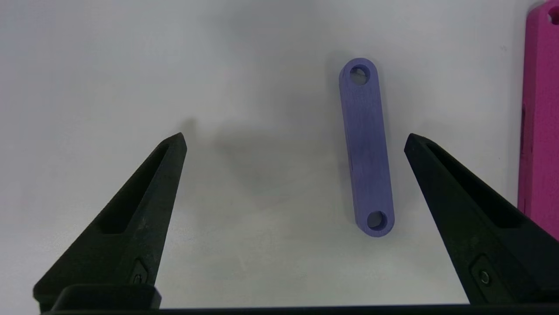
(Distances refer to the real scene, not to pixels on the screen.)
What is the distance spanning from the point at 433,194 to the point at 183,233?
4.58 inches

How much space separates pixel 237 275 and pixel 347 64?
0.393ft

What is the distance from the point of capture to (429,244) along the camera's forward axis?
0.146 meters

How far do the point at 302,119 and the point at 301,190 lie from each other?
3.7 cm

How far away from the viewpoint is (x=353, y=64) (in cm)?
13.7

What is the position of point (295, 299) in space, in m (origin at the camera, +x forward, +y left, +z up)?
(0.146, -0.010, -0.075)

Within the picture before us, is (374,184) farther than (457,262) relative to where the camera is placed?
Yes

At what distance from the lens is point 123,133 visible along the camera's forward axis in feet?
0.474

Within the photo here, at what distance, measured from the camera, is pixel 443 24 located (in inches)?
5.73

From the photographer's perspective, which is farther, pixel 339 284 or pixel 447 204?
pixel 339 284

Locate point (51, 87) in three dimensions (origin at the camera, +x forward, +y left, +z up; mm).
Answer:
(144, 117, 35)

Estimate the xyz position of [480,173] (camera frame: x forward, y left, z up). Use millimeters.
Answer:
(146, -106, -10)

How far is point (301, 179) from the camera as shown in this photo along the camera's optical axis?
0.476 feet

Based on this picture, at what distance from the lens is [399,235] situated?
0.478 feet

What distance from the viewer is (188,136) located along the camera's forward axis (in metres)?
0.145

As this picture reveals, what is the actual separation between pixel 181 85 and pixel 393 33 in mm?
113

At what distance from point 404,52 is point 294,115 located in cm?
6.6

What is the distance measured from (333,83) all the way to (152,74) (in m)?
0.093

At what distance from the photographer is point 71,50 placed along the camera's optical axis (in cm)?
14.4

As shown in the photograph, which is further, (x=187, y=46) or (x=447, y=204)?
(x=187, y=46)

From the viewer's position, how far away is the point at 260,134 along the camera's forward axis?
145 millimetres
